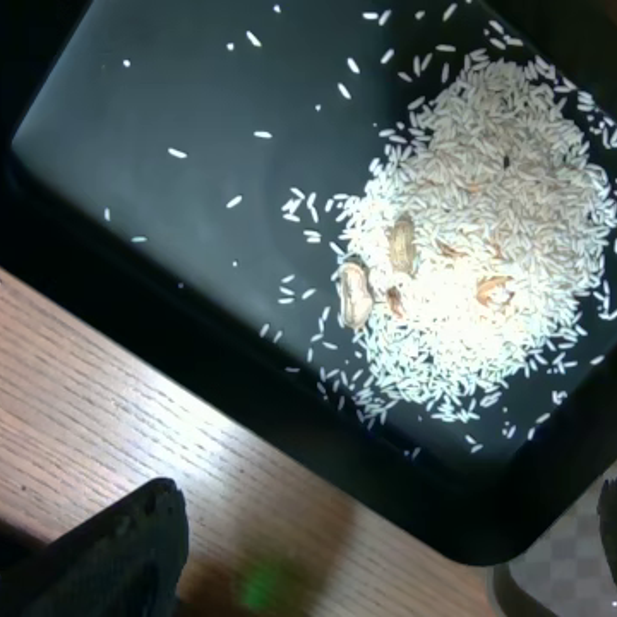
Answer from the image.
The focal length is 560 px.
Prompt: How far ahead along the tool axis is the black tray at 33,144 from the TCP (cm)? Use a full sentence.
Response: Along the tool axis, the black tray at 33,144 sits beyond the tool tip by 15.0 cm.

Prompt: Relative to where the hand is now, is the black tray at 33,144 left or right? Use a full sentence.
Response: Relative to the gripper, the black tray at 33,144 is on the left.

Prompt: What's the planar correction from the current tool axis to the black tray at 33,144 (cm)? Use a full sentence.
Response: Aligning the claw with the black tray at 33,144 in the tool frame takes 13.8 cm to the left and 3.5 cm up.

